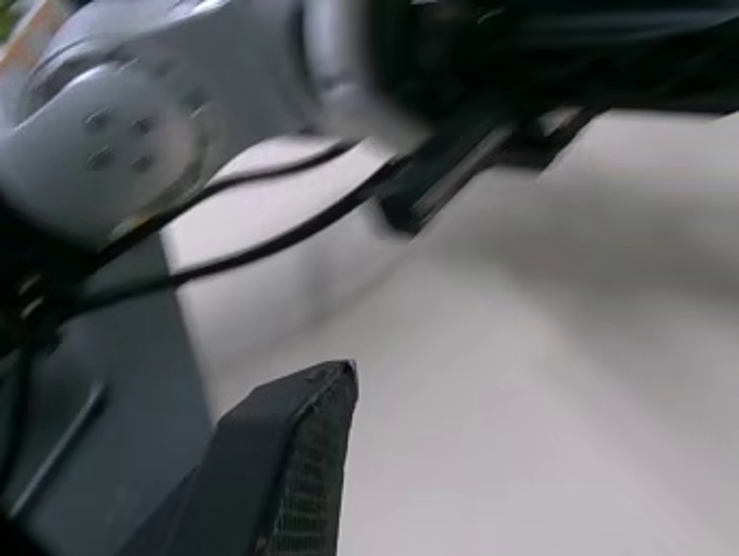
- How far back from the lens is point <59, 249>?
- roughly 0.272 metres
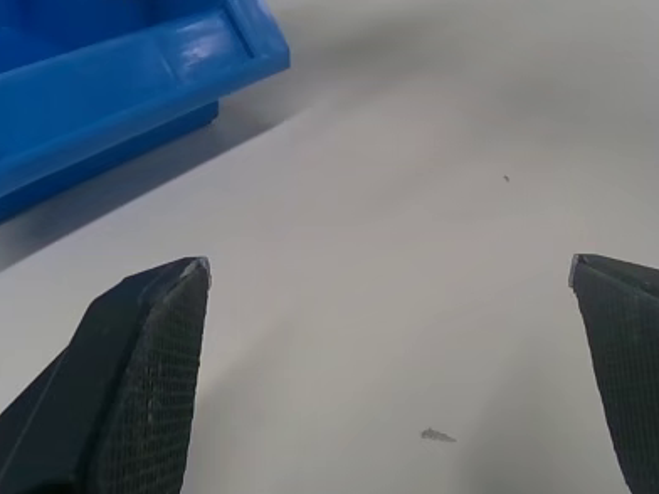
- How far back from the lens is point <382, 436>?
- roughly 0.145 metres
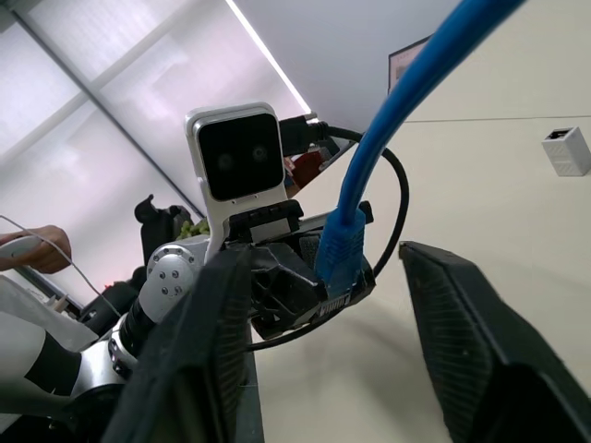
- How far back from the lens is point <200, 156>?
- roughly 0.182 metres
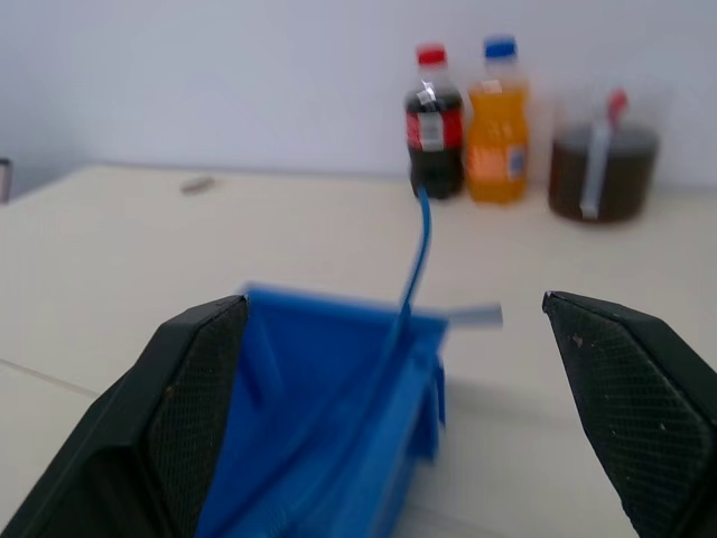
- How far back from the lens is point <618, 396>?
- roughly 0.075 metres
